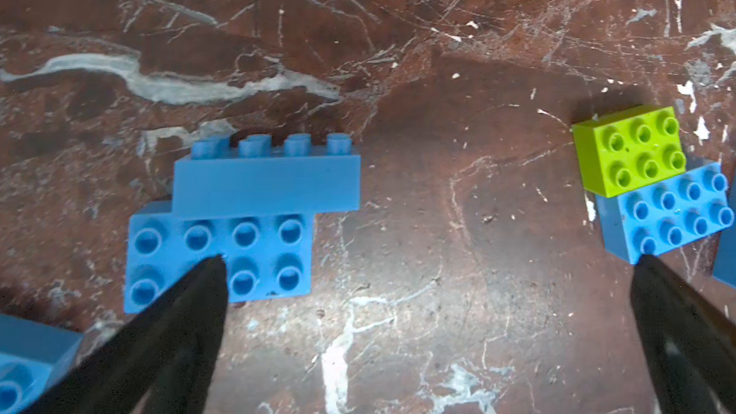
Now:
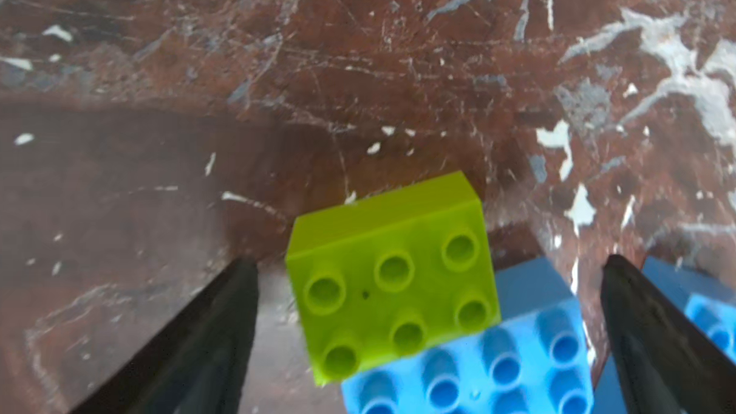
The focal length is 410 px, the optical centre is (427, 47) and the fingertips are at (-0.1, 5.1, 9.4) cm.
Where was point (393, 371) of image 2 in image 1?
[641, 192]
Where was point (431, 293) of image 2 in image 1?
[660, 149]
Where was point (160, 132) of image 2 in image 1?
[512, 75]
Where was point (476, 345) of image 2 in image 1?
[677, 182]
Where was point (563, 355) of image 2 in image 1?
[718, 186]
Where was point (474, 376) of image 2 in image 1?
[679, 198]
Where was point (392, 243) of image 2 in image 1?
[640, 123]
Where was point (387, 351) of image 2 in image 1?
[643, 178]
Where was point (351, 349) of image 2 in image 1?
[628, 174]
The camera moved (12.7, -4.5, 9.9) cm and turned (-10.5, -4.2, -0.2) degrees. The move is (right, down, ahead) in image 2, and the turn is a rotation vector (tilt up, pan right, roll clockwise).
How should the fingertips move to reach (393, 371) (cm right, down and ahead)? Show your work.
Same point in image 1: (641, 192)
Lens distortion: small
Without the rotation = (641, 192) rotated by (10.5, 4.2, 0.2) degrees = (669, 117)
Shift in x = 669 - 393 = 276 px
Pixels from centre = 669 - 427 = 242 px
Depth = (focal length · move right - pixels from centre · move ahead) / shift = (410 · 12.7 - 242 · 9.9) / 276 = (5207 - 2395.8) / 276 = 2811.2 / 276 = 10.2 cm
Right of the camera ≈ -0.9 cm
Down from the camera ≈ 7.5 cm
Offset = (right, down, depth) - fingertips = (-0.9, 7.5, 10.2) - (-0.1, 5.1, 9.4) = (-0.8, 2.4, 0.8) cm
If I closed now, would that point be between the fingertips? no
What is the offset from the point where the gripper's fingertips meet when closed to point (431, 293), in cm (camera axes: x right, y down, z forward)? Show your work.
Same point in image 1: (660, 149)
Lens distortion: small
Without the rotation = (660, 149) rotated by (10.5, 4.2, 0.2) degrees = (694, 75)
Shift in x = 694 - 431 = 263 px
Pixels from centre = 694 - 427 = 267 px
Depth = (focal length · move right - pixels from centre · move ahead) / shift = (410 · 12.7 - 267 · 9.9) / 263 = (5207 - 2643.3) / 263 = 2563.7 / 263 = 9.7 cm
Right of the camera ≈ 0.1 cm
Down from the camera ≈ 5.5 cm
Offset = (right, down, depth) - fingertips = (0.1, 5.5, 9.7) - (-0.1, 5.1, 9.4) = (0.2, 0.4, 0.3) cm
If I closed now, would that point be between the fingertips? yes
